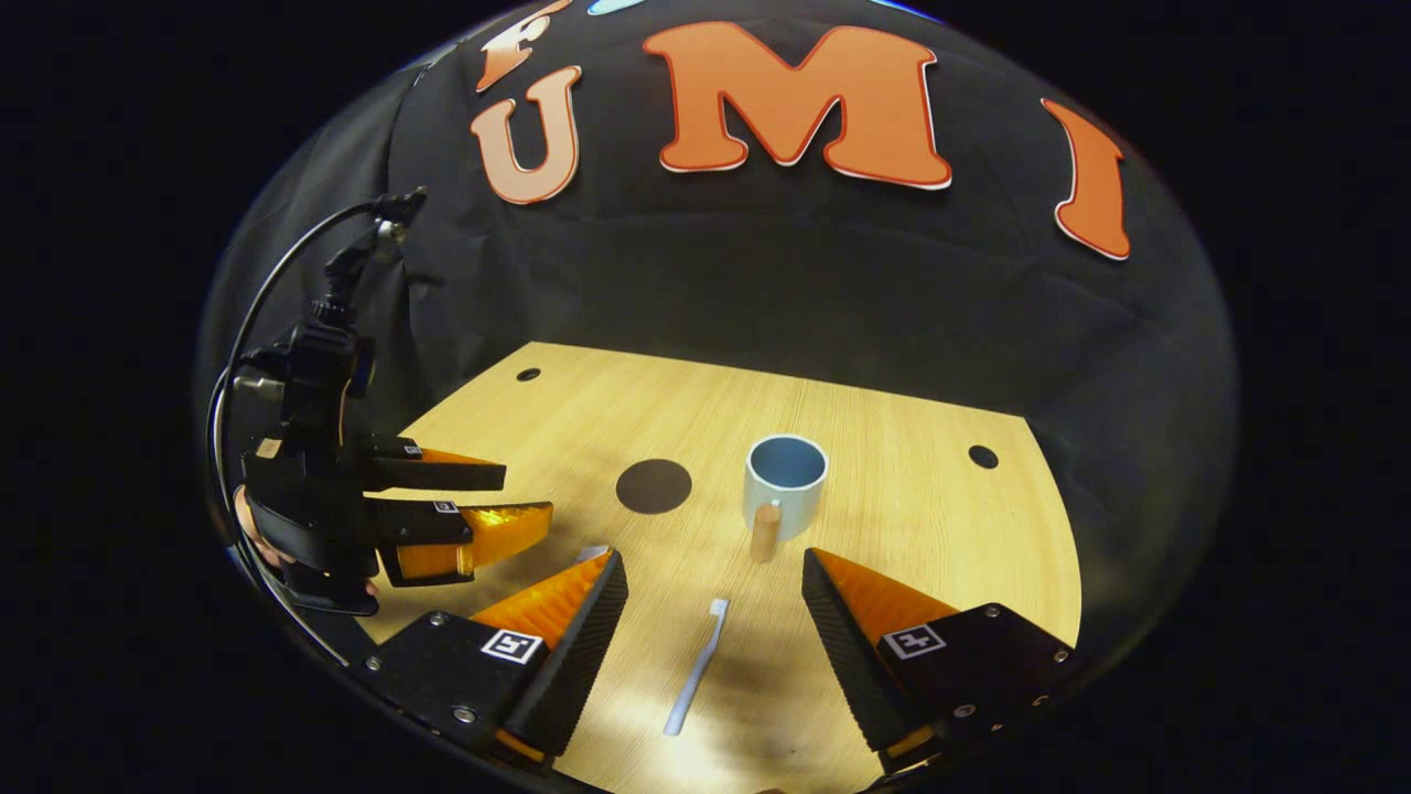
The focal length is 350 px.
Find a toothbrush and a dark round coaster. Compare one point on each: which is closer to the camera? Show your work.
Toothbrush: pixel (718, 604), depth ≈ 24.9 cm
Dark round coaster: pixel (654, 483), depth ≈ 38.0 cm
Compare the depths: 24.9 < 38.0
Closer to the camera: toothbrush
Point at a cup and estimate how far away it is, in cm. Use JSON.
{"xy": [786, 461], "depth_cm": 31.9}
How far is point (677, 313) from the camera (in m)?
0.575
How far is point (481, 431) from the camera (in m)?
0.479
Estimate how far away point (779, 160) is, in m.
0.331
